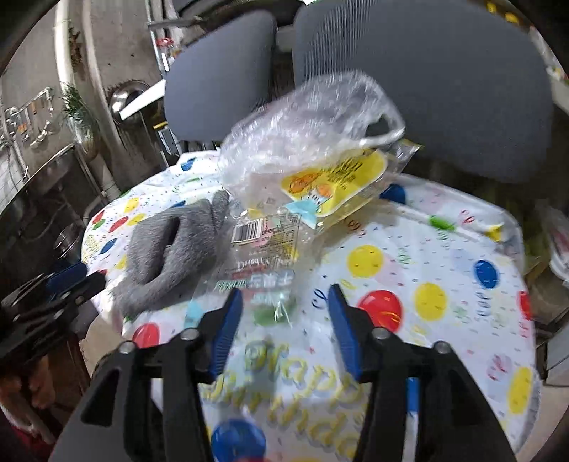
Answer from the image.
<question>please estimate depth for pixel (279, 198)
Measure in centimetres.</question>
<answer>22.6 centimetres.</answer>
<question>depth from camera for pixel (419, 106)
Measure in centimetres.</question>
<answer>19.5 centimetres.</answer>
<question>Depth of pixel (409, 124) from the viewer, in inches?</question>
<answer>8.6 inches.</answer>
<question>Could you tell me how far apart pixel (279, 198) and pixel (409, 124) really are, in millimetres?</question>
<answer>194 millimetres.</answer>
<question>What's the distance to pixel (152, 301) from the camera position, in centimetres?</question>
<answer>18.7 centimetres.</answer>
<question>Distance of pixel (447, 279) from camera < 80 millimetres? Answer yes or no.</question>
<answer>No.</answer>
